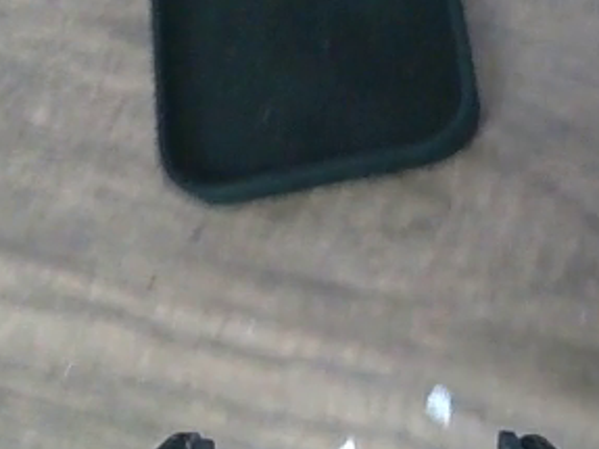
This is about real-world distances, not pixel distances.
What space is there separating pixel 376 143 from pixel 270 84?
0.032 metres

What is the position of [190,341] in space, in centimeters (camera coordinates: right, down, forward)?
(-2.5, 2.7, 19.4)

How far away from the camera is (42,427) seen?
20.1 centimetres

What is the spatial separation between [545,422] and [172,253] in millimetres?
94

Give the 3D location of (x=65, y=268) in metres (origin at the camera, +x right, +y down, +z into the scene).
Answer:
(-0.059, 0.011, 0.209)

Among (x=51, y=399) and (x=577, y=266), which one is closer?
(x=577, y=266)

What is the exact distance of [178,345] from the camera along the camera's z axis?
194 millimetres

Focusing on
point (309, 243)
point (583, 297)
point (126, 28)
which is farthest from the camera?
point (126, 28)

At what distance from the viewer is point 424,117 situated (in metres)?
0.180

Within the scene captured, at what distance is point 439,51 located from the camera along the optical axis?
7.16 inches

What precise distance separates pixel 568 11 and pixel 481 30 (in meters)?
0.020

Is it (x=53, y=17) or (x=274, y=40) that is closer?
(x=274, y=40)

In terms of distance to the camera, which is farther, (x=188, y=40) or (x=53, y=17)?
(x=53, y=17)

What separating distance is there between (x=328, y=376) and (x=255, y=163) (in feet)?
0.170

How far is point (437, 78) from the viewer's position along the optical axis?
0.592 ft

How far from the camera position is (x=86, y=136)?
21.5 cm

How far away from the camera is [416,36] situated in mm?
185

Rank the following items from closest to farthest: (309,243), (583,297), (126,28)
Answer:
(583,297)
(309,243)
(126,28)

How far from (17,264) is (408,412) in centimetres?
10.8

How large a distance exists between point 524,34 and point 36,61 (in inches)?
5.17

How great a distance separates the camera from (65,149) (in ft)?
0.711

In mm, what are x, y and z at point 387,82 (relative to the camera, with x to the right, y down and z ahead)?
(20, -33, 185)

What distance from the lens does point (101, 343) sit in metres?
0.201
